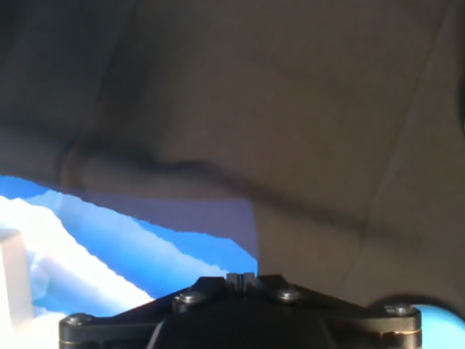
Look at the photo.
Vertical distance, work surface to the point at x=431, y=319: 19 mm
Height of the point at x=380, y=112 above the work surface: 0 mm
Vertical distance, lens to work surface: 366 mm
